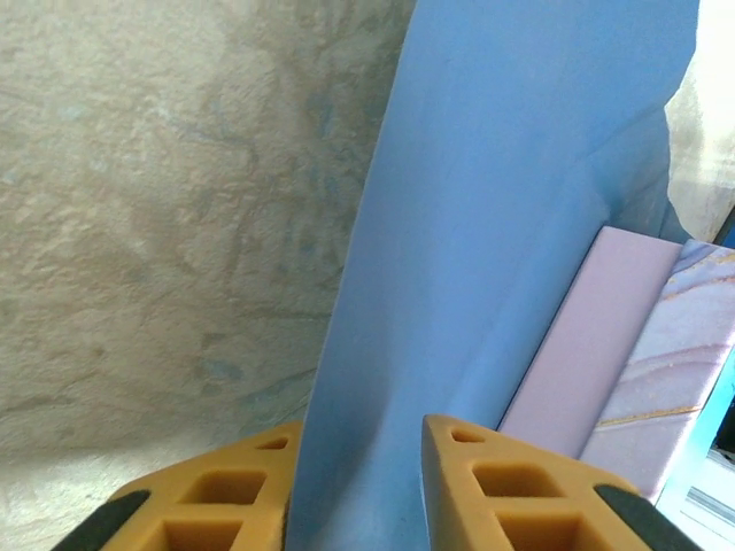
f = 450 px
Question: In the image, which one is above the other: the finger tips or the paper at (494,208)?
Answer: The paper at (494,208).

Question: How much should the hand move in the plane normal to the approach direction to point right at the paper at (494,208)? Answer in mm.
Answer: 42 millimetres to the right, then 26 millimetres up.

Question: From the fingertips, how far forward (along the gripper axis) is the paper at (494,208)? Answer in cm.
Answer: Approximately 7.4 centimetres.

